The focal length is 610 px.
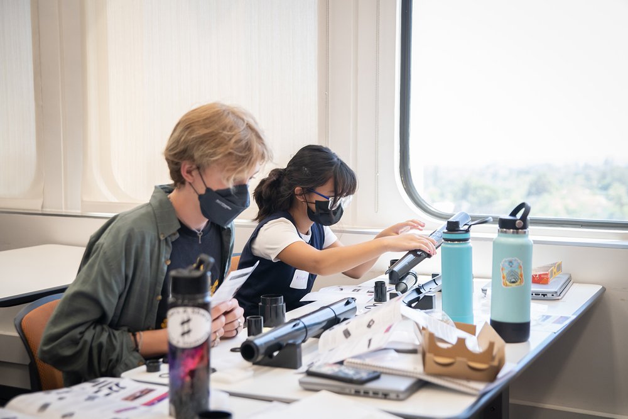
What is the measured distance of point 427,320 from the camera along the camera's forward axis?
1371mm

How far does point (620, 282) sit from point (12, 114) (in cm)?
363

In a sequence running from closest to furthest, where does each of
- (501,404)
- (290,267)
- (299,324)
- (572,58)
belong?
(299,324) < (501,404) < (290,267) < (572,58)

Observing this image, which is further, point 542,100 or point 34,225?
point 34,225

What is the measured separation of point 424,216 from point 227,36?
1401mm

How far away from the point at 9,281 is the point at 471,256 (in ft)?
6.72

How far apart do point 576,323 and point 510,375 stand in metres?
1.48

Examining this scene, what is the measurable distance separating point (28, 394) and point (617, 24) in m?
2.60

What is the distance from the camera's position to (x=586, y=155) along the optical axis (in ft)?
8.91

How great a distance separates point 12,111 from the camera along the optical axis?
397cm

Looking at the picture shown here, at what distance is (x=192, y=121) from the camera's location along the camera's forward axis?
62.4 inches

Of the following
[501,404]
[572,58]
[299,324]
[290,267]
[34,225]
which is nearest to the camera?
[299,324]

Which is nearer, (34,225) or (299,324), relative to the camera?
(299,324)

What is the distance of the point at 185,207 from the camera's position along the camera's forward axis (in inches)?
66.1

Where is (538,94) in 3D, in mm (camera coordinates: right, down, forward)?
(1020, -521, 2791)

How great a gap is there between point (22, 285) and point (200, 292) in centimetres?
190

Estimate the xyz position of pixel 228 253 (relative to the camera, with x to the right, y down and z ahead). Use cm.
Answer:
(-26, 14, 189)

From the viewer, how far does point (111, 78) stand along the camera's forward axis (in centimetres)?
360

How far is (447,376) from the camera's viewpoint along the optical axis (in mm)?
1170

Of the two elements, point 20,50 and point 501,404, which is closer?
point 501,404

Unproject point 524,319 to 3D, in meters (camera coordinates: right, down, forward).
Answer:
(0.50, 0.26, 1.48)

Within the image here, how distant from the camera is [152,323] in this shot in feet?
5.37

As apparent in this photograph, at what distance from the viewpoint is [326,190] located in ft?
7.32
